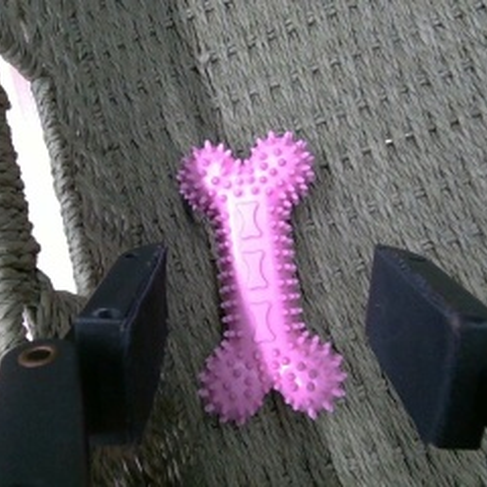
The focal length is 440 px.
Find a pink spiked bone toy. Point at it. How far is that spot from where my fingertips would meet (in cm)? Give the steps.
Where the fingertips would meet: pixel (259, 269), depth ≈ 11.2 cm
Pink spiked bone toy: pixel (268, 358), depth ≈ 17.0 cm
Ahead = object depth − fingertip depth = 17.0 − 11.2 = 5.8 cm
Right of the fingertips ≈ 0.8 cm
Down from the fingertips ≈ 3.8 cm
Straight-line distance = √(ahead² + right² + down²) = √(5.8² + 0.8² + 3.8²) = 7.0 cm
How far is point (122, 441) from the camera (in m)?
0.074
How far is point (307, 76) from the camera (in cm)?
21.5
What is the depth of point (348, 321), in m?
0.194
